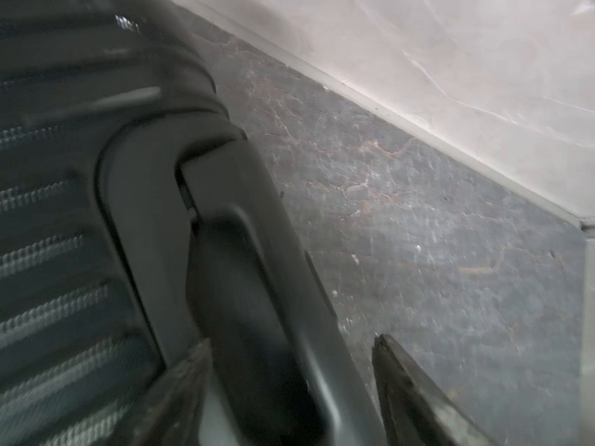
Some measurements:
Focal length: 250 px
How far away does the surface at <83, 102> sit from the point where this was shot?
~96 mm
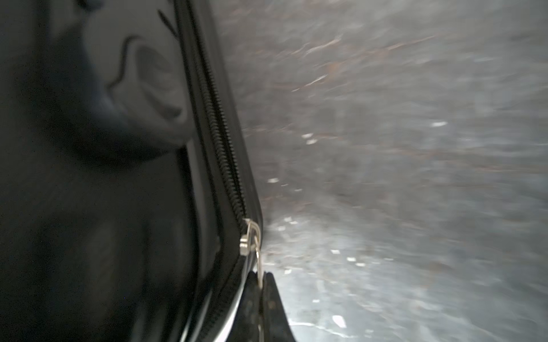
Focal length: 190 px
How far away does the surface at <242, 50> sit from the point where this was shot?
~226 mm
